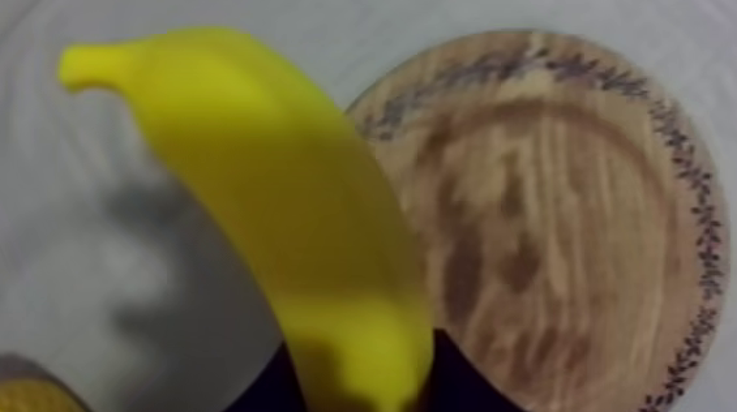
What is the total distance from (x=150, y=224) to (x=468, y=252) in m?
0.220

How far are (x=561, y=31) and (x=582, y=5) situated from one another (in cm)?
2.8

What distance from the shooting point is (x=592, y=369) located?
321mm

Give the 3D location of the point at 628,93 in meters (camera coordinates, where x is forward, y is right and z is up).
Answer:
(0.314, 0.182, 0.078)

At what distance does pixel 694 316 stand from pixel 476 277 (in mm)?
179

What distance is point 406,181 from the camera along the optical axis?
1.051 feet

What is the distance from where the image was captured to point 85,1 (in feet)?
1.085

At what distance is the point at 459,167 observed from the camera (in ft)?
1.050

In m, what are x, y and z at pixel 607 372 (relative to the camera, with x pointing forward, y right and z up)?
(0.320, 0.172, -0.120)

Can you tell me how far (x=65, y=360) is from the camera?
1.122ft

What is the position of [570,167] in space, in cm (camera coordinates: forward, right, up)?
(31.7, 13.5, 2.5)

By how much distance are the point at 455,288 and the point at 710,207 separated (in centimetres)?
20.3

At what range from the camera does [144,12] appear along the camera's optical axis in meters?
0.331

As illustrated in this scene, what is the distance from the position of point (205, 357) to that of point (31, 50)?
0.943ft

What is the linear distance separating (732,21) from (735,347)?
266mm

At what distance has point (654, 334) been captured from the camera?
1.041 feet

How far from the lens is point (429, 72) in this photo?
0.319 meters

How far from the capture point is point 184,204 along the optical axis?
33.4cm
